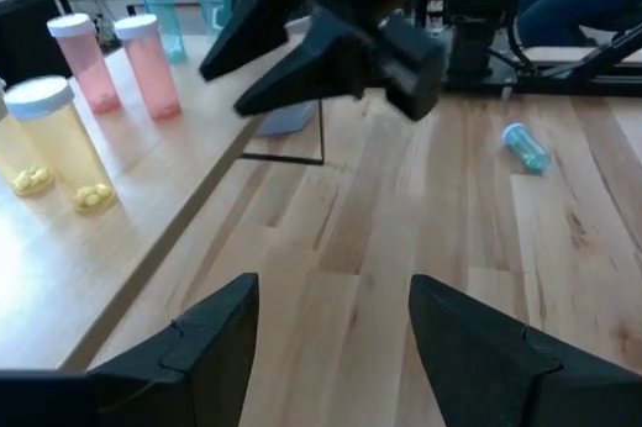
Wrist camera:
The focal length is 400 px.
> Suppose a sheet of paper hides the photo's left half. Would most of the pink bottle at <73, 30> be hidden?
yes
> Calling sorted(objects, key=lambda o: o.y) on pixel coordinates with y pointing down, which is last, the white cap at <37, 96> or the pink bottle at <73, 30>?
the white cap
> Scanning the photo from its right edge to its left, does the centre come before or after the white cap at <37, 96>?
before
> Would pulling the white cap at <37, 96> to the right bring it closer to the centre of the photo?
yes
